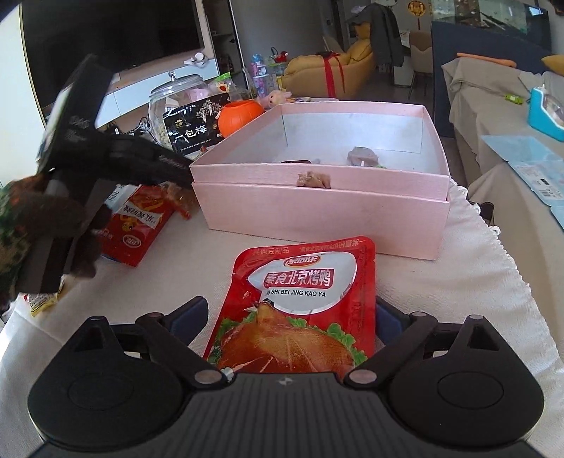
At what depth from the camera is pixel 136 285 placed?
0.198 metres

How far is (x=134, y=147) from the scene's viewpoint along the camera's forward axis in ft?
0.515

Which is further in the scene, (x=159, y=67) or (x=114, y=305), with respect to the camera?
(x=159, y=67)

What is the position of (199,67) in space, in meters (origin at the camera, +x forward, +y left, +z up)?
(1.927, 0.781, 1.538)

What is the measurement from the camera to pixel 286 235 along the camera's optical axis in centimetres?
20.5

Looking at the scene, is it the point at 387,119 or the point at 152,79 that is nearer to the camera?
the point at 387,119

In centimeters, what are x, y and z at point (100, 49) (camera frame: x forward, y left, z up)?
(116.8, 134.2, 136.5)

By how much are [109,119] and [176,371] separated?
2039 millimetres

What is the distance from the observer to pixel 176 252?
222 mm

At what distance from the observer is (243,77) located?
2508mm

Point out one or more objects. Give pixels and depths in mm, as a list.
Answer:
- pink box (317,211): 177 mm
- red carton-like pack (141,218): 245 mm
- flat red pouch (300,307): 134 mm
- white cloth (476,275): 143 mm

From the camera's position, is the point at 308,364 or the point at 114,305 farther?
the point at 114,305

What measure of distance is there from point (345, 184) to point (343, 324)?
8.4 centimetres

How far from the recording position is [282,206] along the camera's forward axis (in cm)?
18.6

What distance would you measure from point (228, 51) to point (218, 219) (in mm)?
2869

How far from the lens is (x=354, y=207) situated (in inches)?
6.45

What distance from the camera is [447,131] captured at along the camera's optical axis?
1.550 metres

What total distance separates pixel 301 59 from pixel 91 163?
1.881m
